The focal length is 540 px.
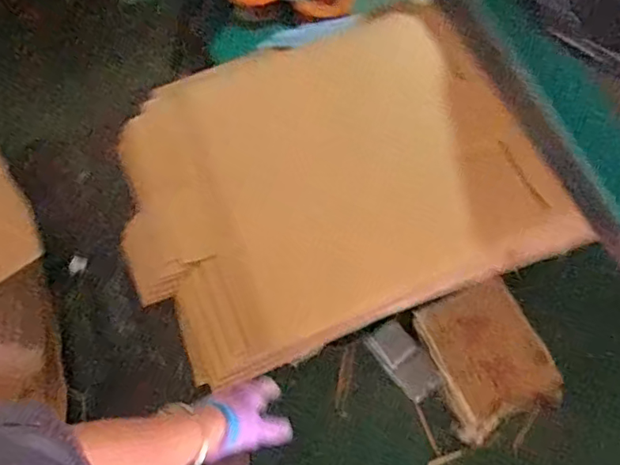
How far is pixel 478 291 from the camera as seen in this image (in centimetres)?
116.1

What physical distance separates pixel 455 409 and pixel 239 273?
0.606m

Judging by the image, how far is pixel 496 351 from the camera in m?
1.139

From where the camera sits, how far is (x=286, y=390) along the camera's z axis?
122.0 centimetres

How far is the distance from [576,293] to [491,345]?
23.2 centimetres

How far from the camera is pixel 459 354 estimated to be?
1.149m

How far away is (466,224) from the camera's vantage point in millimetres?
874

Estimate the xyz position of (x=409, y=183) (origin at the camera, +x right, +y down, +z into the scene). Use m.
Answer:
(0.170, -0.083, 0.907)

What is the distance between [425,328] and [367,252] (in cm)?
38.3

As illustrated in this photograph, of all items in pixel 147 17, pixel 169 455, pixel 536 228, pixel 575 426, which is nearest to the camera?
pixel 169 455

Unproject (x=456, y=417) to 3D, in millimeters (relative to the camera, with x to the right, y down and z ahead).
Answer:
(318, 400, 1147)

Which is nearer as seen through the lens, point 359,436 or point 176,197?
point 176,197

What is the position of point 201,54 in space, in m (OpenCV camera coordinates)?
(-0.333, -0.546, 1.668)

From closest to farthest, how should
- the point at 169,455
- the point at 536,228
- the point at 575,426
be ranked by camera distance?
1. the point at 169,455
2. the point at 536,228
3. the point at 575,426

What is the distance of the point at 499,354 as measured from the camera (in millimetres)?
1137

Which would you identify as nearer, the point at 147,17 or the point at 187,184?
the point at 187,184

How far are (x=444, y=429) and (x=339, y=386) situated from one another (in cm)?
25.4

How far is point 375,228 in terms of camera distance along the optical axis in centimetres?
89.7

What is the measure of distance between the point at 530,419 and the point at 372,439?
13.87 inches

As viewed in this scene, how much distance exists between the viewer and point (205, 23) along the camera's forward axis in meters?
1.623

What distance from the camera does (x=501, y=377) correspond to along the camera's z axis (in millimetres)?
1124

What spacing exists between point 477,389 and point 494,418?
67 millimetres
